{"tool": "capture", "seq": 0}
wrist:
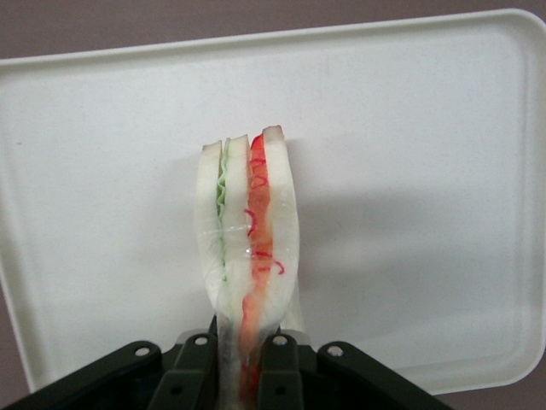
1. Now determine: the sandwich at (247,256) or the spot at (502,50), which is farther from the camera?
spot at (502,50)
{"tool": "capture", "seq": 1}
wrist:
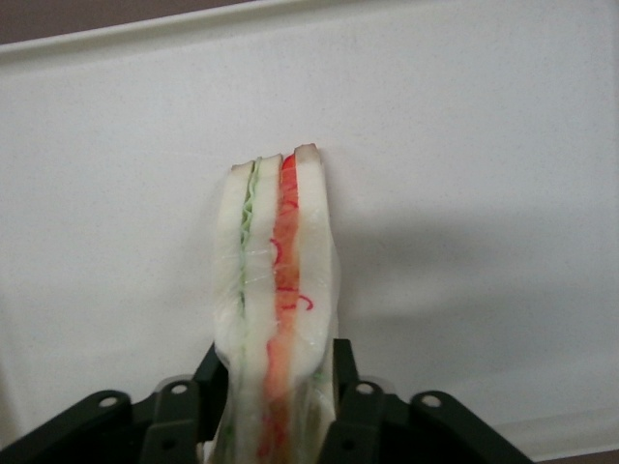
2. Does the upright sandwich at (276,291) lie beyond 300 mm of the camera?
Nope
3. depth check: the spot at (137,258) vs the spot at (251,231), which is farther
spot at (137,258)
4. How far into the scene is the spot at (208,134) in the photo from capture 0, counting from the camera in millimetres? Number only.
221
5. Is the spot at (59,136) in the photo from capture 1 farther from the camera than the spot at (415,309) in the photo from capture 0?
Nope
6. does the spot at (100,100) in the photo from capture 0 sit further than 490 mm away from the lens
Nope
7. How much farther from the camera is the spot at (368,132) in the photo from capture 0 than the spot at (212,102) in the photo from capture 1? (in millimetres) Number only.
34
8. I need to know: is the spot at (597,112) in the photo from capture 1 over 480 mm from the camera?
Nope
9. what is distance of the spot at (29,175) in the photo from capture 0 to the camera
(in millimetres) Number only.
219
